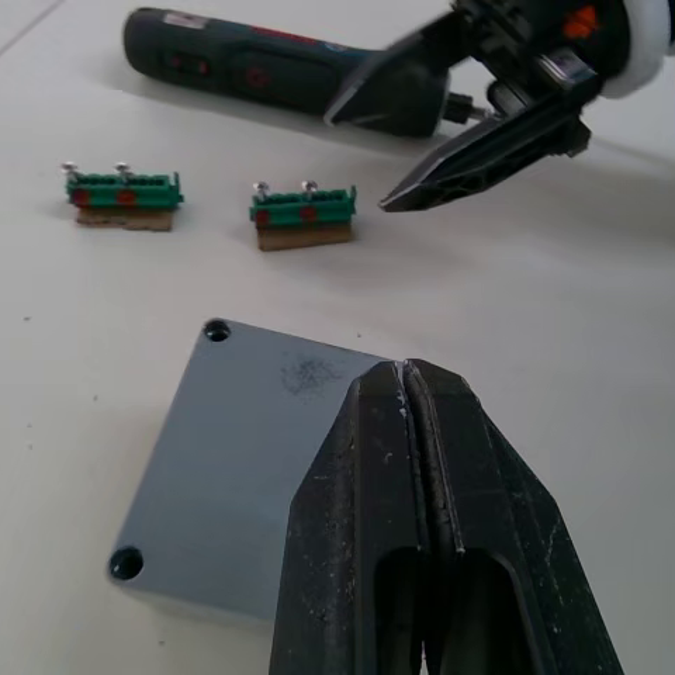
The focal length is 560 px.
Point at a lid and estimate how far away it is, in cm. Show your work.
Pixel: (266, 478)
Endpoints: (187, 602), (294, 336)
Apparent size = √((294 − 187)² + (602 − 336)²) = 287 px
True size ≈ 7.4 cm
Depth = focal length × true size ÷ apparent size = 560 × 7.4 ÷ 287 = 14.4 cm
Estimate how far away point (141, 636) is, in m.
0.165
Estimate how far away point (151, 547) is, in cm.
12.9
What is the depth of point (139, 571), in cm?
13.2
